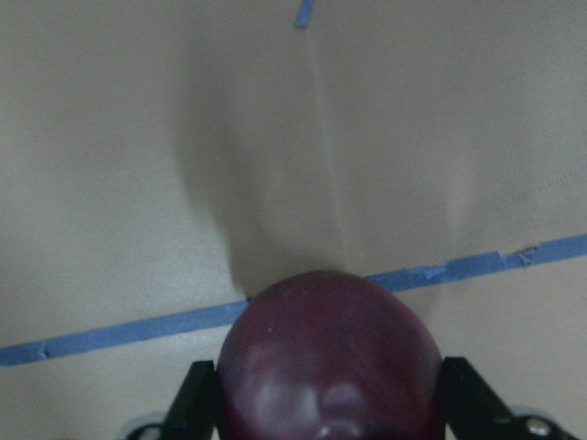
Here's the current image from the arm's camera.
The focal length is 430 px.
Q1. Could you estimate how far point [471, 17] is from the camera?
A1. about 13.5 cm

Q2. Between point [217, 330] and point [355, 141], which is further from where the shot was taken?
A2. point [217, 330]

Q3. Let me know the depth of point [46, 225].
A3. about 15.7 cm

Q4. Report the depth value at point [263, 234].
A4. about 16.1 cm

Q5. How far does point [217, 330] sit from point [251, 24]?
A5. about 11.7 cm

